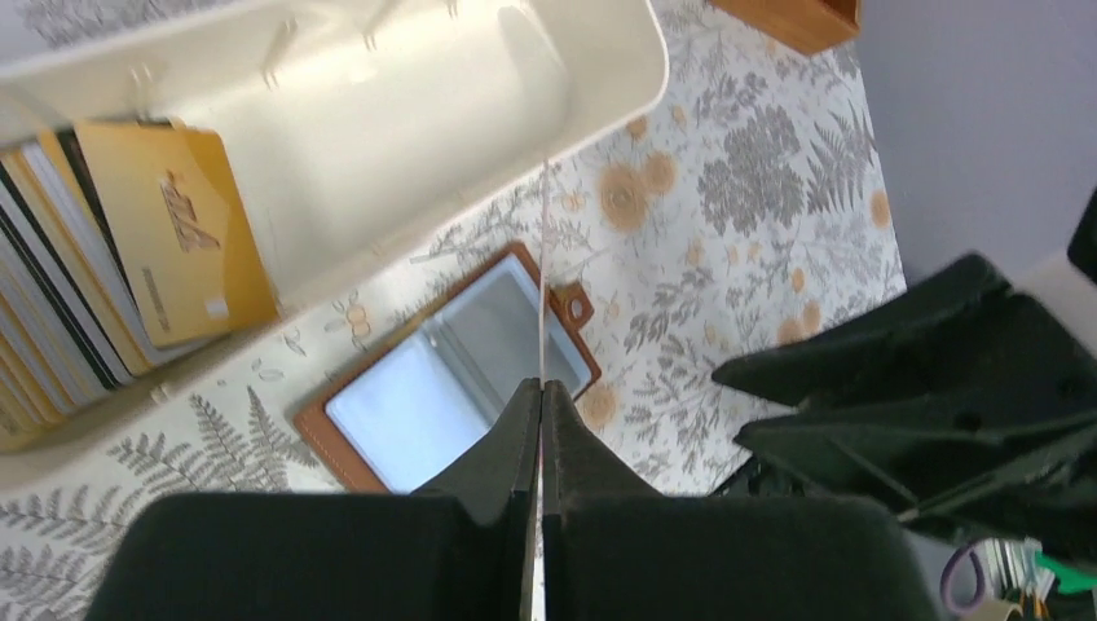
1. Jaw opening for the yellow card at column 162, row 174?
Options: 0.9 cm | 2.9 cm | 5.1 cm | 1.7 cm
5.1 cm
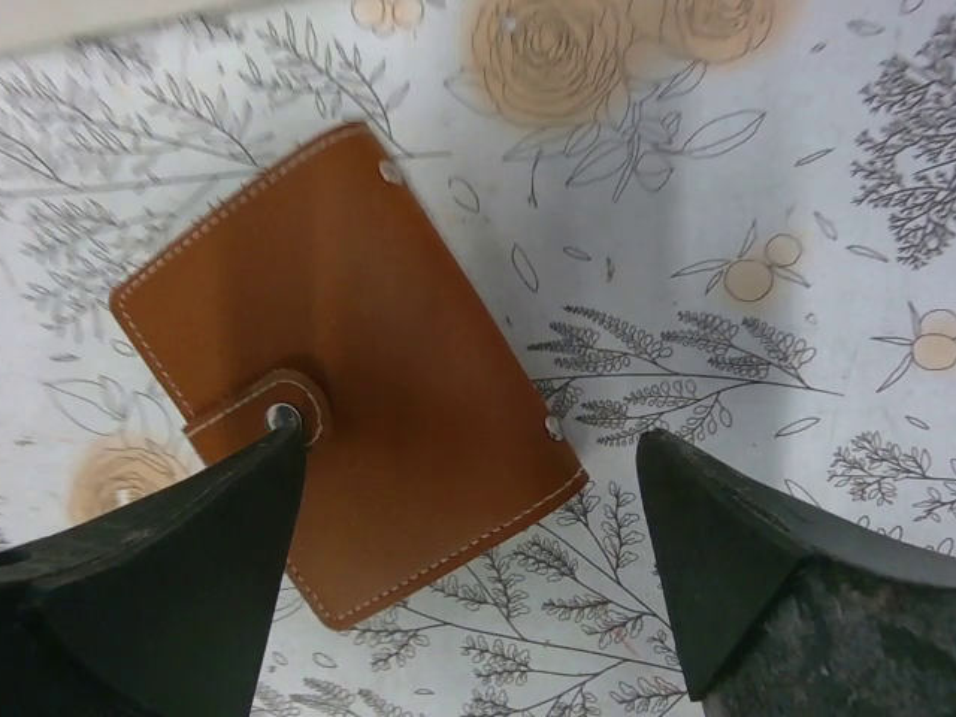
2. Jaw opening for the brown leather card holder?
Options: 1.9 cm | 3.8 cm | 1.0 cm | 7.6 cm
7.6 cm
